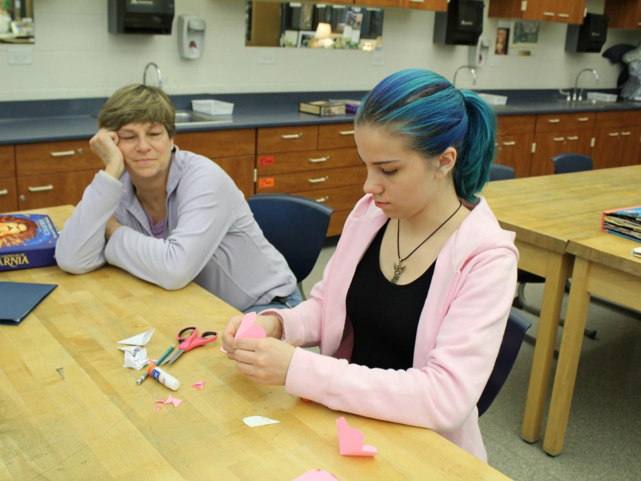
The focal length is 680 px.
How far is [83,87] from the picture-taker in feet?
13.6

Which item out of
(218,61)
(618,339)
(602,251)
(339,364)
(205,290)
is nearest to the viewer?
(339,364)

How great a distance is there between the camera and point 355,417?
4.08 ft

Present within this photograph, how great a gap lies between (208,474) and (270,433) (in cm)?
15

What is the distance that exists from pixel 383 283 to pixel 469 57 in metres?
4.98

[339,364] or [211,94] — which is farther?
[211,94]

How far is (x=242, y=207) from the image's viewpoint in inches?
84.1

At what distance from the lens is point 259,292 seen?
7.06ft

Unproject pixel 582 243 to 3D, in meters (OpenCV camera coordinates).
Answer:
(0.87, 0.01, 2.28)

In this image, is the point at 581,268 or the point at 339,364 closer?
the point at 339,364

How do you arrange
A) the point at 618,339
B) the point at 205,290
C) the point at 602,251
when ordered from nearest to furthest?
the point at 205,290 < the point at 602,251 < the point at 618,339

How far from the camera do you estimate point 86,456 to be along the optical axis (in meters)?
1.10

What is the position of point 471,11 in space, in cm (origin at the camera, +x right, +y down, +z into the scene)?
(122, -186, 556)

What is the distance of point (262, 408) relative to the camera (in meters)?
1.26

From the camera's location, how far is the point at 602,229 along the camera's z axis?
2464mm

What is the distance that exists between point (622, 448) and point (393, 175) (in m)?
1.84

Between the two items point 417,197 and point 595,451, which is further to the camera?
point 595,451

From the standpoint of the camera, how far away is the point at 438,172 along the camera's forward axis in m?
1.38

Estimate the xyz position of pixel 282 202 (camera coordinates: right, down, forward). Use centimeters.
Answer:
(-13, -13, 241)

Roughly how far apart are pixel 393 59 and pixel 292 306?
3808 mm

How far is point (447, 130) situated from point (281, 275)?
99 cm

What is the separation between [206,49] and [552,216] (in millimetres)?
2792

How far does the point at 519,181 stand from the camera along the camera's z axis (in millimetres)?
3317
